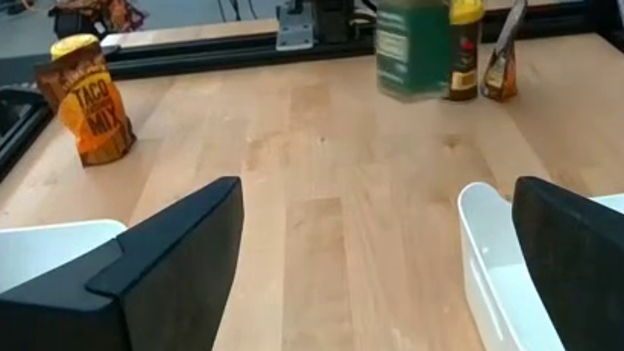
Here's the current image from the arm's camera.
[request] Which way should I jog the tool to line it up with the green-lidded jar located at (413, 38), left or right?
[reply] Should be right.
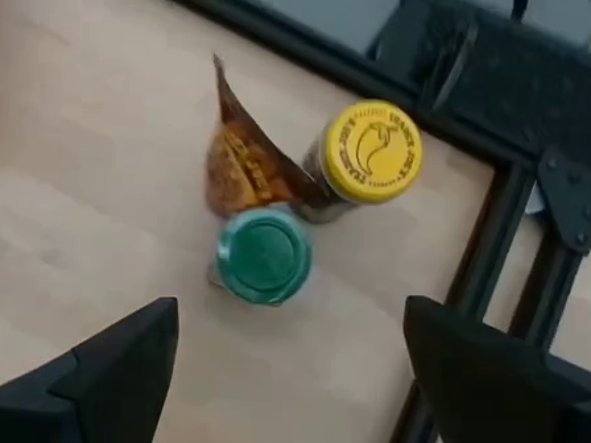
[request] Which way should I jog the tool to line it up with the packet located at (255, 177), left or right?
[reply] Should be left.
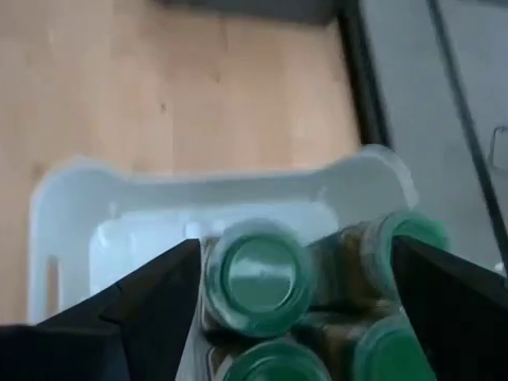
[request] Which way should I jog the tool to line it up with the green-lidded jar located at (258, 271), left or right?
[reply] Should be left.
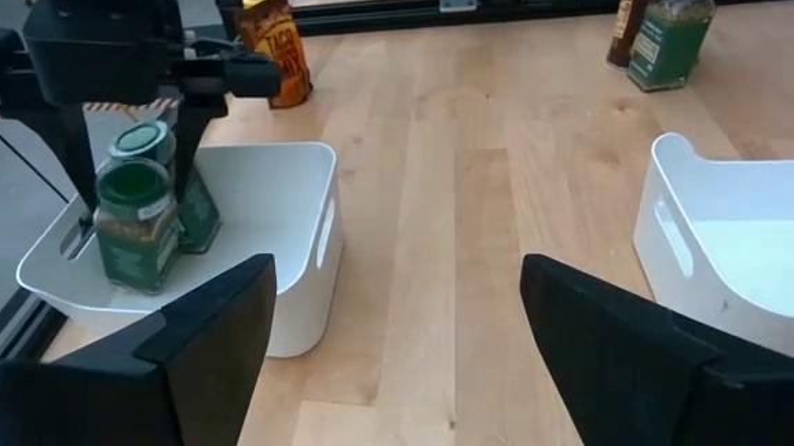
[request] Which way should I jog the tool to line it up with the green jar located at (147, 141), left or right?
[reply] Should be left.
